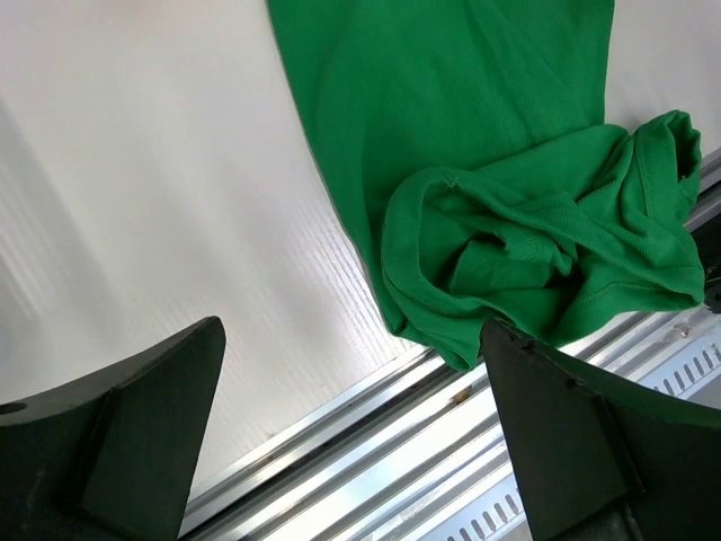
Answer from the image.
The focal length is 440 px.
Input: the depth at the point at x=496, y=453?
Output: about 339 millimetres
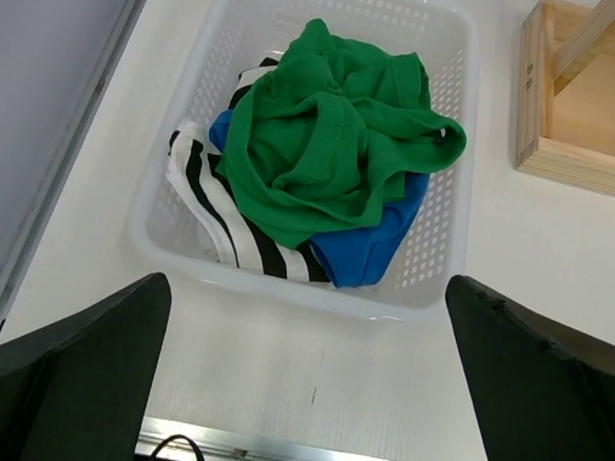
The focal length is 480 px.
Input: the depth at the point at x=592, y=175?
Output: about 517 millimetres
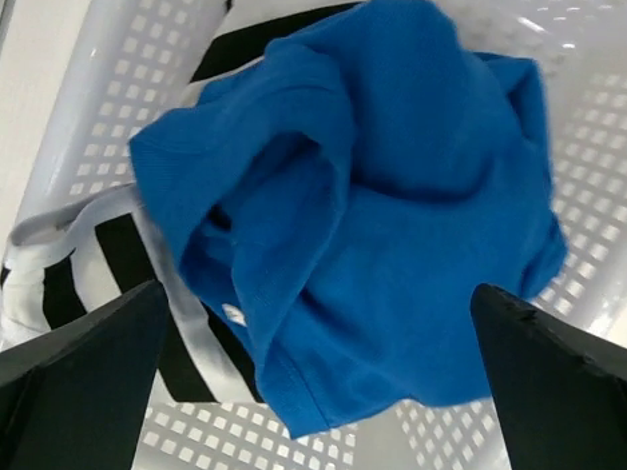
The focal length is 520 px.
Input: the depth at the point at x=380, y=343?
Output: about 242 millimetres
